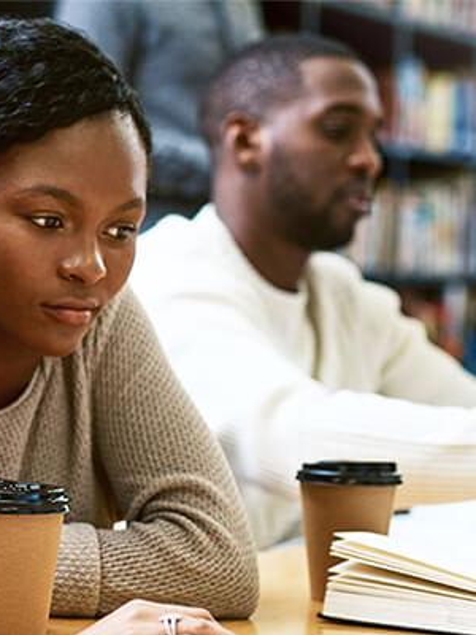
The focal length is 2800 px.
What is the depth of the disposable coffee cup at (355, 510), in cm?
235.1
